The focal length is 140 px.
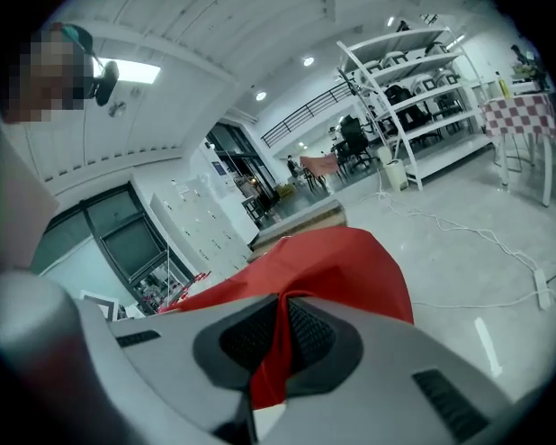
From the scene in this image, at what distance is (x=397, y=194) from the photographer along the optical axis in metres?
1.48

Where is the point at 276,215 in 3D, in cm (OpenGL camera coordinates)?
(-3.4, 16.7, -337.4)

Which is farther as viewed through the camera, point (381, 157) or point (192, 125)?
point (192, 125)

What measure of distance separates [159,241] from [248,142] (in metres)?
5.54

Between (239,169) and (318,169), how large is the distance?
10.041 feet

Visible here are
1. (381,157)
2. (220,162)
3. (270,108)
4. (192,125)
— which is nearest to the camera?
(381,157)

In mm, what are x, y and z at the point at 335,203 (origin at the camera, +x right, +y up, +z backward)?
(914, 312, -2080)

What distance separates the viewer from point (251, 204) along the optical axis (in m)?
3.90

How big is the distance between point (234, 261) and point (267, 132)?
592.7 centimetres

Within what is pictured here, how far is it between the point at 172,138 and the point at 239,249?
2574 millimetres

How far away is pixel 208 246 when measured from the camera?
6.458 feet

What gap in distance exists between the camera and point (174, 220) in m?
1.67

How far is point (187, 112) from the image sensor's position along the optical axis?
1748 mm

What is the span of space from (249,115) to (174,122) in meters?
4.74

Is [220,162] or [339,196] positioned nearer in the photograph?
[339,196]

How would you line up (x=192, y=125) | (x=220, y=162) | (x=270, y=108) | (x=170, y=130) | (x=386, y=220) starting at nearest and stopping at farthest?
(x=386, y=220), (x=170, y=130), (x=192, y=125), (x=220, y=162), (x=270, y=108)

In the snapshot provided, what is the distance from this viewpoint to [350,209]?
6.534 ft

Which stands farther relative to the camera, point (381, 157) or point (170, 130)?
point (170, 130)

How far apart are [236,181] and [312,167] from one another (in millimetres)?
2337

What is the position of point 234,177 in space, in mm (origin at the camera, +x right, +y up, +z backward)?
(-1445, 1508, -4305)

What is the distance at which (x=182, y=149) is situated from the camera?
247.1 centimetres

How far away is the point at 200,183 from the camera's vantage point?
2253mm

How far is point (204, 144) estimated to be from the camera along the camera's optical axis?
331.0 centimetres
